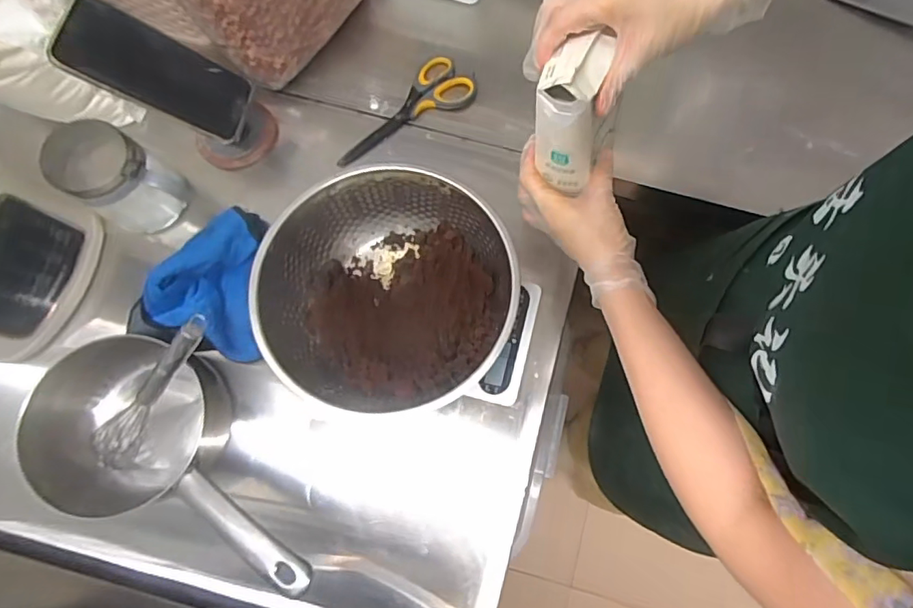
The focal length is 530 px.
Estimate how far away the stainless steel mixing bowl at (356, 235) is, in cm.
52.8
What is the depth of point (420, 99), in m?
0.655
